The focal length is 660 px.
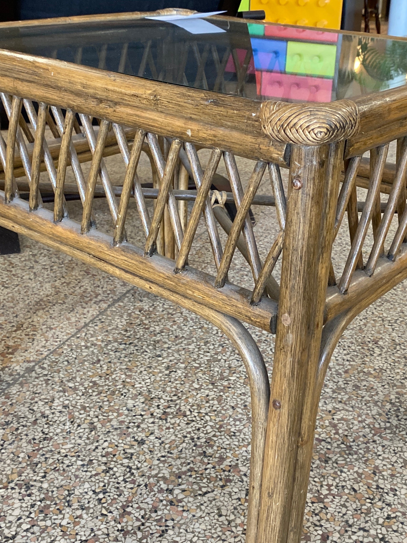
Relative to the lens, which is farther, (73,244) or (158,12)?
(158,12)

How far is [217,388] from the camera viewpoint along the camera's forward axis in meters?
1.16

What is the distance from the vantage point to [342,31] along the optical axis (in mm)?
1090

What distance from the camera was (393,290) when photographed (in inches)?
60.1

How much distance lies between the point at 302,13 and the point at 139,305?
266 centimetres

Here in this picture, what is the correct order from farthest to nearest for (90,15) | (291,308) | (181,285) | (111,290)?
(111,290)
(90,15)
(181,285)
(291,308)

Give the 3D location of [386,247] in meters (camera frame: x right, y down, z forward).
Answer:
(0.51, -0.07, 1.81)

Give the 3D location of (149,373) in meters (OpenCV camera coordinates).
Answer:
(-0.10, 0.18, 1.19)

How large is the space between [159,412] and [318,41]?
0.64m

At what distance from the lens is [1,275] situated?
155 centimetres

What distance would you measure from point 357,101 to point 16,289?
3.56ft

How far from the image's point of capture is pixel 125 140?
0.77m

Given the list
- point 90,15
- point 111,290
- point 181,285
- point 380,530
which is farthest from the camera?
point 111,290

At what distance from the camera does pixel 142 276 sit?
753mm

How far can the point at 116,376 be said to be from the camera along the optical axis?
1180 mm

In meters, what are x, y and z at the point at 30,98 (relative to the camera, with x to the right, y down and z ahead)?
(-0.21, -0.21, 0.79)

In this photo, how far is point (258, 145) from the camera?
1.85 ft

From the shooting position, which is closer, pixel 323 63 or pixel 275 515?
pixel 275 515

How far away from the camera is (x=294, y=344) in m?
0.60

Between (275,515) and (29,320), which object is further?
(29,320)

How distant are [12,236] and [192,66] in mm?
999

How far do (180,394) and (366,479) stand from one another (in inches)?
13.5

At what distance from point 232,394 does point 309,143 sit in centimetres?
70
